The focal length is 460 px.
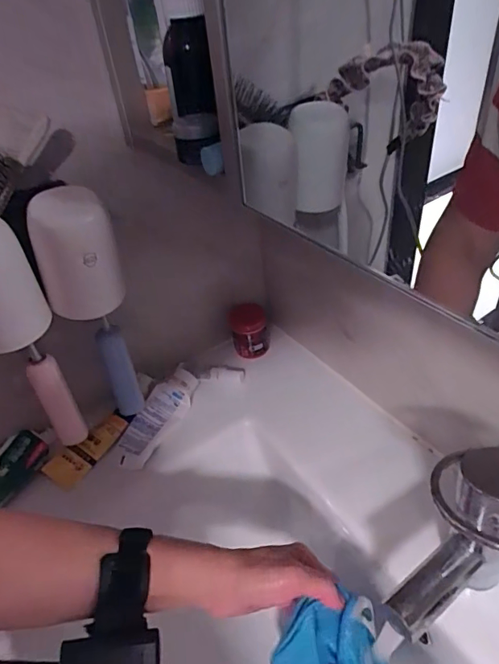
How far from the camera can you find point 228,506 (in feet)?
1.922

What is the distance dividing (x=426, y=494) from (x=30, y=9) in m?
0.544

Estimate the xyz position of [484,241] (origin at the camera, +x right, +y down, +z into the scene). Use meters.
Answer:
(0.250, -0.097, 0.495)

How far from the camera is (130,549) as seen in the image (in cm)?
35.5

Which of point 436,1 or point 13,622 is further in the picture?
point 436,1

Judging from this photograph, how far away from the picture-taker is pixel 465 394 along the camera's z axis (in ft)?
1.439

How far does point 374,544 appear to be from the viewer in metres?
0.454

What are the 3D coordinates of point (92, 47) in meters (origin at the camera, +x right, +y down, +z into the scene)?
(-0.144, -0.262, 0.426)

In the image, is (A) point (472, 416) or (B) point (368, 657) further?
(A) point (472, 416)

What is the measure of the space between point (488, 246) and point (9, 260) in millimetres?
465

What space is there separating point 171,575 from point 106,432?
25.5cm

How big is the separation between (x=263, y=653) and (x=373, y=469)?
0.814ft

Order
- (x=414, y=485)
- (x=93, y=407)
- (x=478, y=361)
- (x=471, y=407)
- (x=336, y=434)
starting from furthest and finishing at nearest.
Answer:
1. (x=93, y=407)
2. (x=336, y=434)
3. (x=414, y=485)
4. (x=471, y=407)
5. (x=478, y=361)

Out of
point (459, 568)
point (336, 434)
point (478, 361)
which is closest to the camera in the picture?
point (459, 568)

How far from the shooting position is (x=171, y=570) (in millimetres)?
355

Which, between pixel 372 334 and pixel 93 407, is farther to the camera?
pixel 93 407

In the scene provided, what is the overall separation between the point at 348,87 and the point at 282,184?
18.7 cm

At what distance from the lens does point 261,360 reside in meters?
0.680

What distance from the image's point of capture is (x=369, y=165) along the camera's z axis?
674 mm

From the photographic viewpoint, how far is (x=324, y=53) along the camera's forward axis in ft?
1.816

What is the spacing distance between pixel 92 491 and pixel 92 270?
298 millimetres

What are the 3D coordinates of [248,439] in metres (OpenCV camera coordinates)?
(-0.002, 0.136, 0.587)

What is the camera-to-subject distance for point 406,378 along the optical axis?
50.5cm
